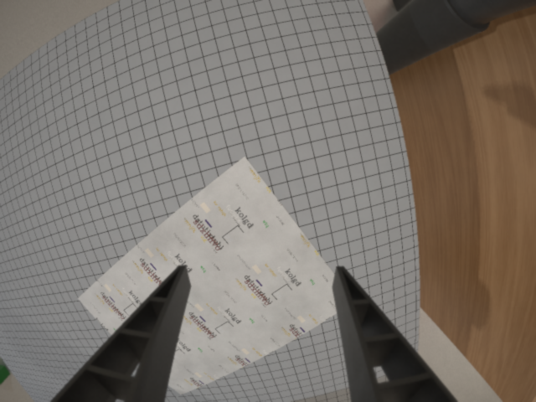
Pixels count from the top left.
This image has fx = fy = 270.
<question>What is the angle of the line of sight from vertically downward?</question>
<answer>12°</answer>
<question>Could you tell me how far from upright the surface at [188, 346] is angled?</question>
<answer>90°</answer>
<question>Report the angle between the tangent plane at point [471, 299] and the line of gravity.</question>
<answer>0°</answer>
